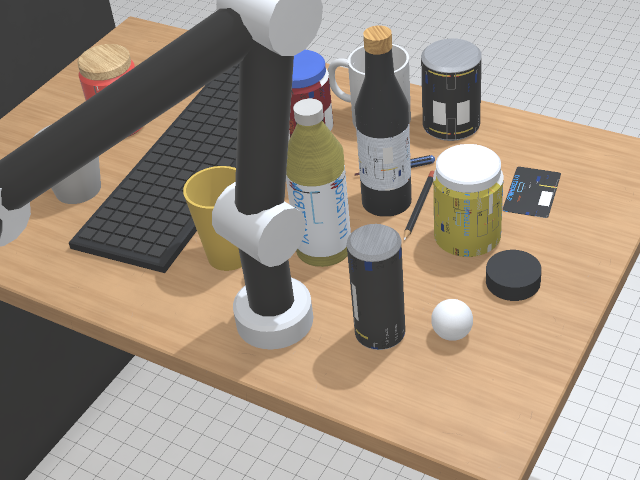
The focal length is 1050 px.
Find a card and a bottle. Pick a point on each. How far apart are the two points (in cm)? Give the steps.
Card: pixel (532, 192), depth ≈ 124.7 cm
Bottle: pixel (382, 130), depth ≈ 115.4 cm
Offset in the image plane ≈ 19.5 cm
Depth offset = 124.7 − 115.4 = 9.3 cm
Distance = √(offset in the image plane² + depth offset²) = √(19.5² + 9.3²) = 21.6 cm
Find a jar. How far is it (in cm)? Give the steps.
Pixel: (468, 200)
Edges: (468, 144), (468, 256)
Apparent span = 256 − 144 = 112 px
True span ≈ 12.4 cm
Depth = focal length × true span / apparent span = 1050 × 12.4 / 112 = 116.2 cm
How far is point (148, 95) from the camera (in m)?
0.925
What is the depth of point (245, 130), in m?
0.954
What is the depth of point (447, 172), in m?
1.116
